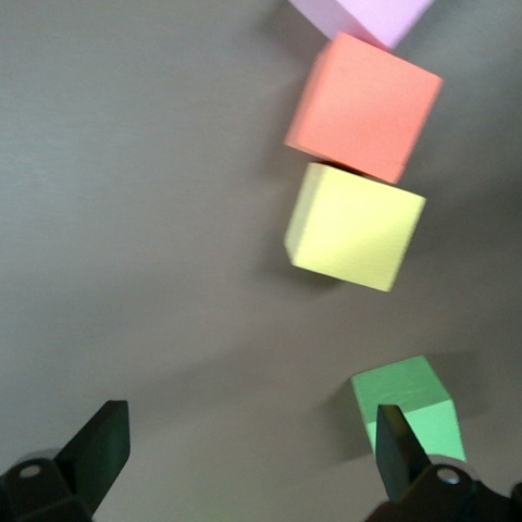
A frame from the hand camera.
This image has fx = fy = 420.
**Question:** I need the gripper to get closer to the yellow block at (x=352, y=225). In the image, should it go down or up?
**Answer:** up

**Question:** Going sideways, which direction moves the gripper away from the green block at (x=410, y=385): right or left?
**Answer:** left

**Question:** To get to the pale pink block at (x=378, y=22), what vertical direction in the photo does the green block at (x=410, y=385) need to move in?
**Answer:** up

**Question:** From the orange block at (x=367, y=102), in which camera directions and by how much does the pale pink block at (x=378, y=22) lie? Left/right, up/down, forward/back please. (Unit: mm) No need to be exact. Count left and up and forward as positive.
**Answer:** -5, 39, -9

**Question:** gripper left or right of the yellow block at (x=352, y=225)?
**Answer:** left

